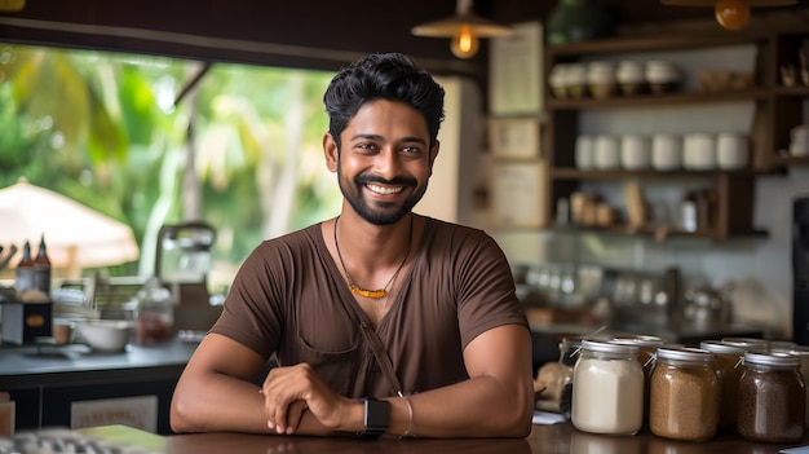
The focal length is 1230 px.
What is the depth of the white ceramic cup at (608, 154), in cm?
653.9
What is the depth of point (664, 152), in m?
6.242
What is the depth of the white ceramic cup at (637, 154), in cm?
639.5
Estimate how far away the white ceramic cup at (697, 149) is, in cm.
607.8
